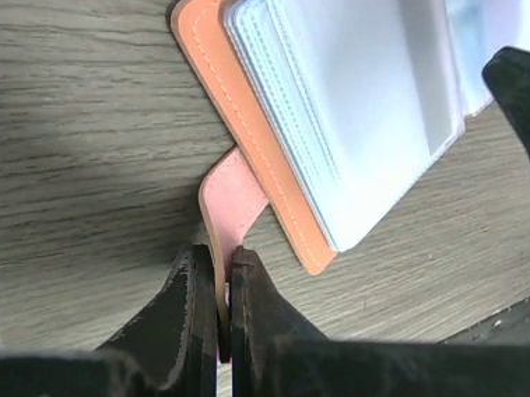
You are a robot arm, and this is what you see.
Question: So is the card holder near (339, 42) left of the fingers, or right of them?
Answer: Right.

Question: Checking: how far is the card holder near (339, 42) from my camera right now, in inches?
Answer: About 5.5 in.

